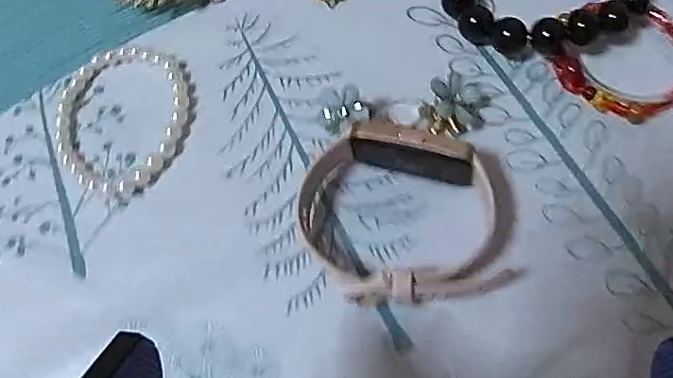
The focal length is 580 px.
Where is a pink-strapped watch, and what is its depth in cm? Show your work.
Location: (384, 146)
Endpoints: (297, 228), (499, 194)
Span in pixels = sqrt((499 - 297)^2 + (228 - 194)^2) = 205 px
True span ≈ 7.1 cm
Depth = focal length * true span / span in pixels = 580 * 7.1 / 205 = 20.1 cm
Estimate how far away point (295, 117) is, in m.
0.227
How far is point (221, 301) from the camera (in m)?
0.194
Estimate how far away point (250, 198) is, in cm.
21.1
